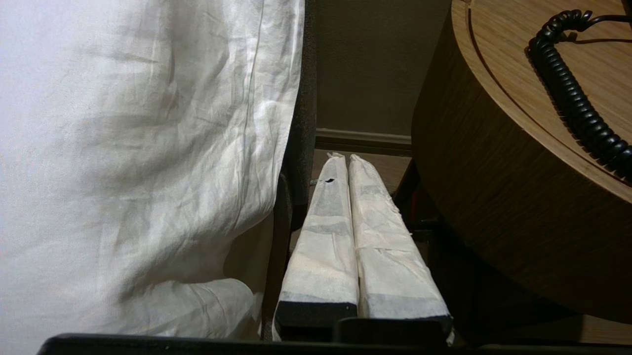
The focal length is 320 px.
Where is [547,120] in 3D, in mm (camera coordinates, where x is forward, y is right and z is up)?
(229, 164, 44)

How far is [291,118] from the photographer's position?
0.857ft

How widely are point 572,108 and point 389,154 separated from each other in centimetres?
71.2

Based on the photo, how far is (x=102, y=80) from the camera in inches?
5.99

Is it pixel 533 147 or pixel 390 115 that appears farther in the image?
pixel 390 115

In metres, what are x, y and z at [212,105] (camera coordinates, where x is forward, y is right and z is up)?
(0.214, -0.070, 0.051)

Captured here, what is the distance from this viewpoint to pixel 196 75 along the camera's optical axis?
0.20 m

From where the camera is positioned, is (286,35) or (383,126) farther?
(383,126)

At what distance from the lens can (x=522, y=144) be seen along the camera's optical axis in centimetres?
22.8

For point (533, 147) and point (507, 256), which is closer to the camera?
point (533, 147)

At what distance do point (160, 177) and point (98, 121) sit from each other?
0.129ft

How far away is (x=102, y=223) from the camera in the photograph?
0.469 feet

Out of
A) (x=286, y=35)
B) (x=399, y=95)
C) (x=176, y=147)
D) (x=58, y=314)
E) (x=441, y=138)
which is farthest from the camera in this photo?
(x=399, y=95)

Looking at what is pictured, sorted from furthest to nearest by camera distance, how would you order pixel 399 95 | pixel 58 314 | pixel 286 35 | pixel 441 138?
pixel 399 95, pixel 441 138, pixel 286 35, pixel 58 314

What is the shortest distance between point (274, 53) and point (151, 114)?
0.12 meters

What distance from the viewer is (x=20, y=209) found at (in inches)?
5.14

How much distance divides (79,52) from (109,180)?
63mm

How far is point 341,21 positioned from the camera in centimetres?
58.5

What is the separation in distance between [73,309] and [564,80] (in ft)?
1.07

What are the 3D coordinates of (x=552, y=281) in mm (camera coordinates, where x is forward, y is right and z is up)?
(292, 213, -91)

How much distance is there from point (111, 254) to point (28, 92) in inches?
3.14

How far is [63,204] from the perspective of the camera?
0.14m

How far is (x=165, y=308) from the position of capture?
0.17 meters
